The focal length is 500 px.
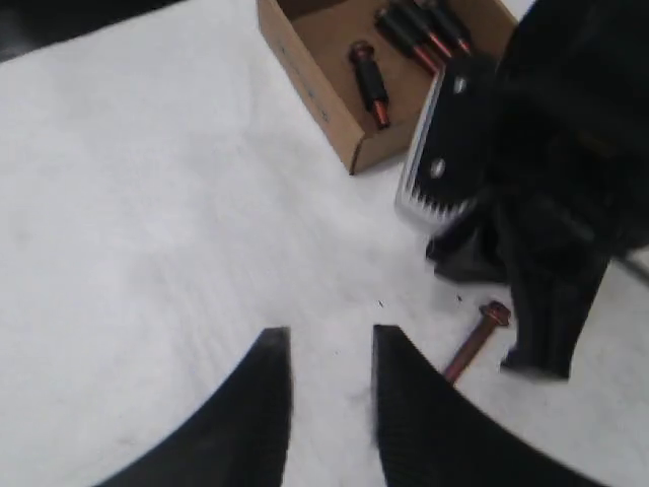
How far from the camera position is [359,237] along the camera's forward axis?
342 mm

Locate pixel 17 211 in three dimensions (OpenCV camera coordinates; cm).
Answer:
(-20.0, -0.7, 33.0)

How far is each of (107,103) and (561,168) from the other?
1.025ft

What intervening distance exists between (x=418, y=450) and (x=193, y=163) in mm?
311

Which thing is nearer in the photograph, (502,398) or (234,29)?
(502,398)

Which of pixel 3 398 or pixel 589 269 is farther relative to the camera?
pixel 3 398

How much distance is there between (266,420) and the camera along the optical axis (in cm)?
8.1

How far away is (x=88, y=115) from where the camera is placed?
0.361m

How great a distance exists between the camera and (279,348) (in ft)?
0.332

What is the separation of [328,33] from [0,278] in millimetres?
292

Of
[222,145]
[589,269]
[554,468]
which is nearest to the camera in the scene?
[554,468]

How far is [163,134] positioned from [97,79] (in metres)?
0.069

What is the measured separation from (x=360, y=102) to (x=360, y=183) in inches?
2.68

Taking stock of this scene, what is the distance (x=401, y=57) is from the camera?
1.323ft

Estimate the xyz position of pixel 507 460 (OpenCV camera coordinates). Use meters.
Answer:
(0.023, 0.031, 0.065)

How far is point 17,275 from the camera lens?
12.36 inches

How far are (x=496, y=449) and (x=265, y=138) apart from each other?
318 mm

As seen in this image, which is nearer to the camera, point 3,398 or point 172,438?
point 172,438

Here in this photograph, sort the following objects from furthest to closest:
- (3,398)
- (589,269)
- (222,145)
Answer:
(222,145) > (3,398) > (589,269)

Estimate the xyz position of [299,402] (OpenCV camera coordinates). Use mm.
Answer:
(-15, 107, 299)

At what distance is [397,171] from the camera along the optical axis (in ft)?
1.192

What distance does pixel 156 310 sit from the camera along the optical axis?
312mm

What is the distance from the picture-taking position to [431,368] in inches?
3.68
